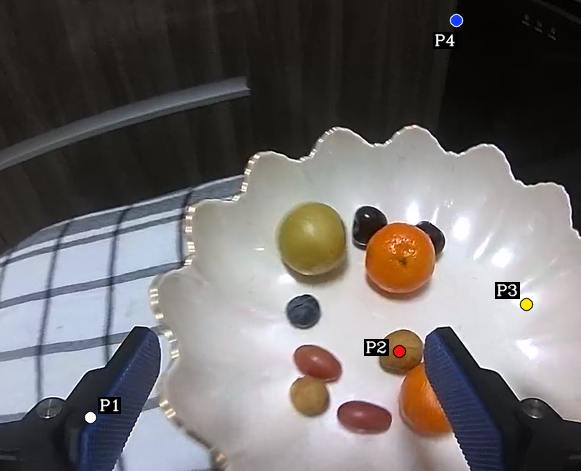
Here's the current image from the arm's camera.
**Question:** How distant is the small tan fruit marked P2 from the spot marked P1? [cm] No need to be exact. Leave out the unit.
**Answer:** 18

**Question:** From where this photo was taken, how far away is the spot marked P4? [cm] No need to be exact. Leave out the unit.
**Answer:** 58

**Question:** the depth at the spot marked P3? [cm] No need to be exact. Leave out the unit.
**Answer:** 23

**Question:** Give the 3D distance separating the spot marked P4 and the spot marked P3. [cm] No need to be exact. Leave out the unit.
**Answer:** 60

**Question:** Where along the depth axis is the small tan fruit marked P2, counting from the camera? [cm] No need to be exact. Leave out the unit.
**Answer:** 21

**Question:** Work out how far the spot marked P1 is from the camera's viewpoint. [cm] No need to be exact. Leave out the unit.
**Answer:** 7

